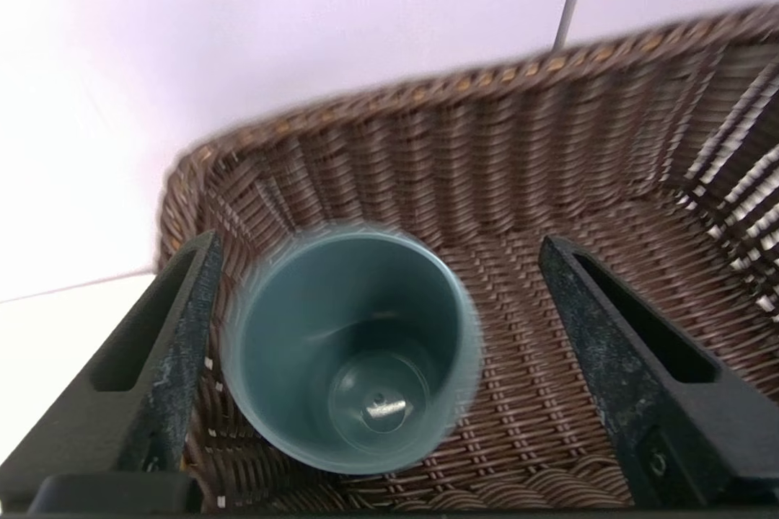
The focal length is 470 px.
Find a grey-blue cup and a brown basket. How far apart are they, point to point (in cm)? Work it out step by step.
Grey-blue cup: pixel (345, 408), depth ≈ 23.4 cm
Brown basket: pixel (622, 143), depth ≈ 24.0 cm
Difference in the image plane ≈ 19.7 cm
Depth difference = 24.0 - 23.4 = 0.6 cm
Straight-line distance = √(difference in the image plane² + depth difference²) = √(19.7² + 0.6²) = 19.7 cm
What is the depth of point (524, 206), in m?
0.263
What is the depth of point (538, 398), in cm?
22.8
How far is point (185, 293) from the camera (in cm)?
9.8
